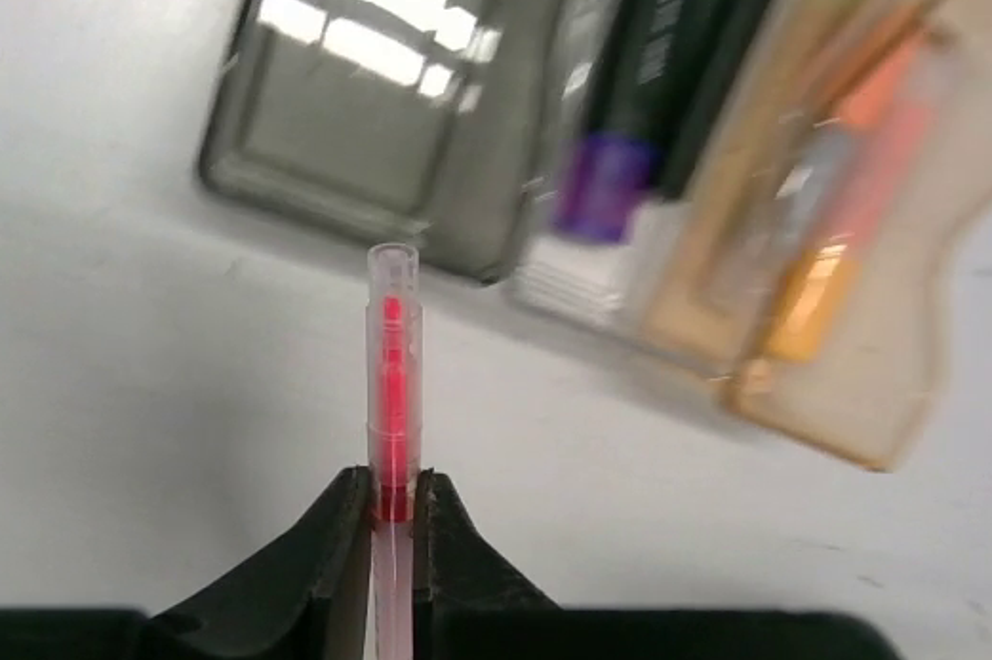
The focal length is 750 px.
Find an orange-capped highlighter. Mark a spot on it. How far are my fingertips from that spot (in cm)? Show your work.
Where the fingertips would meet: pixel (394, 488), depth ≈ 14.9 cm
Orange-capped highlighter: pixel (823, 274), depth ≈ 27.6 cm
Forward = object depth - fingertip depth = 27.6 - 14.9 = 12.7 cm
Right of the fingertips ≈ 15.5 cm
Down from the fingertips ≈ -6.5 cm
Straight-line distance = √(forward² + right² + down²) = √(12.7² + 15.5² + (-6.5)²) = 21.1 cm
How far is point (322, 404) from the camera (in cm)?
26.4
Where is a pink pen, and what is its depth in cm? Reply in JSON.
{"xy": [395, 312], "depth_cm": 13.0}
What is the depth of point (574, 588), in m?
0.321
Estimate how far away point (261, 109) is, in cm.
22.6
